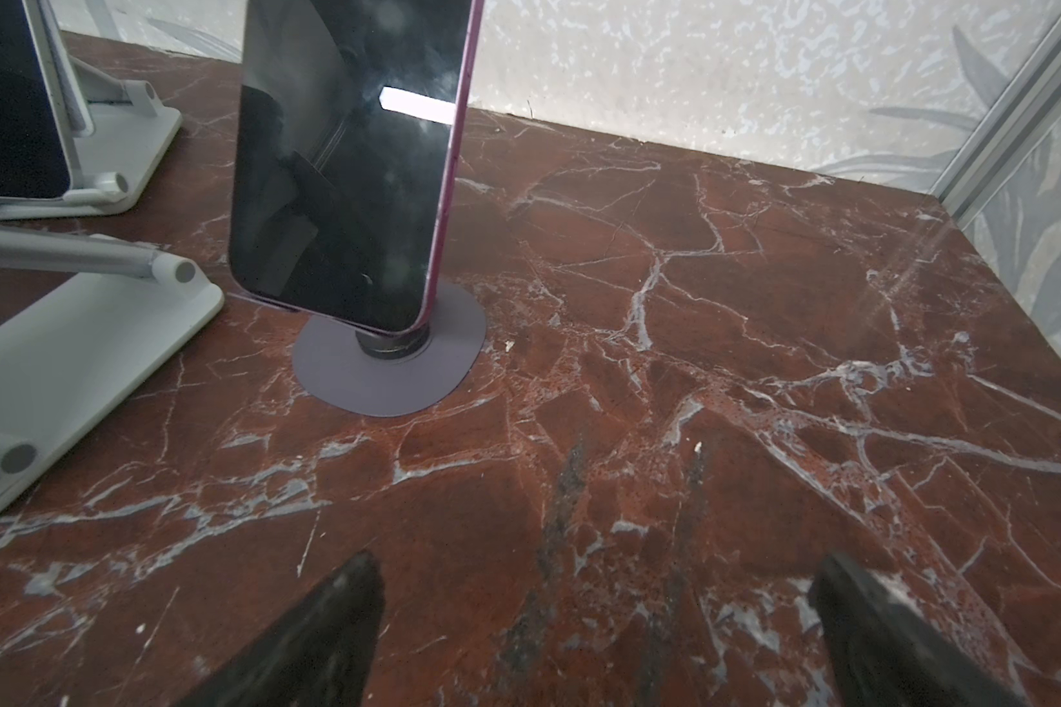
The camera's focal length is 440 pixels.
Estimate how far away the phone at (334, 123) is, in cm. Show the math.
Actual span ≈ 7.3 cm
Edge pixels: (240, 115), (460, 135)
Apparent span = √((460 - 240)² + (135 - 115)²) = 221 px
Distance = focal length · actual span / apparent span = 440 · 7.3 / 221 = 14.5 cm
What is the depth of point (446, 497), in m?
0.170
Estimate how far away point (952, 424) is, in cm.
23.1
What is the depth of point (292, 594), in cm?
14.4
